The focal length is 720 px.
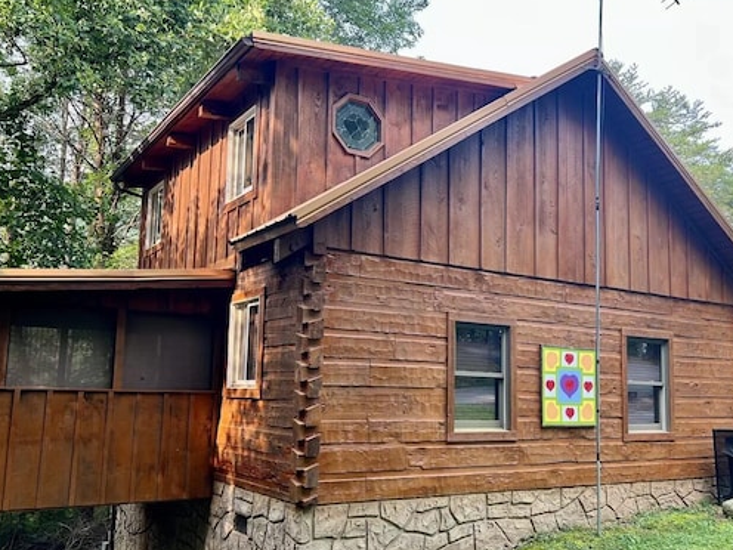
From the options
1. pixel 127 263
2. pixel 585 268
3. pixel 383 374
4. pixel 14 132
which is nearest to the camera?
pixel 383 374

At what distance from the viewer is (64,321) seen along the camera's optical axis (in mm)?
8720

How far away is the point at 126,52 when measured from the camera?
46.0 feet

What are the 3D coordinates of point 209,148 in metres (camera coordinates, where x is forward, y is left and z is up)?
(11.12, 2.39, 1.92)

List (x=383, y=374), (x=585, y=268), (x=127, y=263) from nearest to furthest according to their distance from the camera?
(x=383, y=374)
(x=585, y=268)
(x=127, y=263)

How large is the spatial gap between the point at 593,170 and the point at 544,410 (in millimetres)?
3451

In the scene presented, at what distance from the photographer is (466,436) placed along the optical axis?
8281 millimetres

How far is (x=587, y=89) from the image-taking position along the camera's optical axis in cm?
997

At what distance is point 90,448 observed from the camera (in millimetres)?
8357

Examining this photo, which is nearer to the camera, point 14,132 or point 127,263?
point 14,132

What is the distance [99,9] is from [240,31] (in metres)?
3.05

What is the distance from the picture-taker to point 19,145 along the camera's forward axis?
15160 millimetres

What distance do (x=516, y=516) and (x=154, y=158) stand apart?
8696 millimetres

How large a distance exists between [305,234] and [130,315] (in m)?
2.89

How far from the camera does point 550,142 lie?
9.67 m

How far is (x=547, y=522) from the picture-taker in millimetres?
8797

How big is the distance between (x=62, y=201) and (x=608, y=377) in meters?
11.6

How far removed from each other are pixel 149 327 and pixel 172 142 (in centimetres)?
392

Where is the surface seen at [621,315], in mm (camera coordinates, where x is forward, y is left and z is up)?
(9914, -3541, -565)

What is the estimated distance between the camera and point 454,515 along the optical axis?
26.6ft

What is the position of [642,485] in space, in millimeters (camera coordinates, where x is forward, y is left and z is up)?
(9686, -3770, -2880)

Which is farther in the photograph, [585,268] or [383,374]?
[585,268]
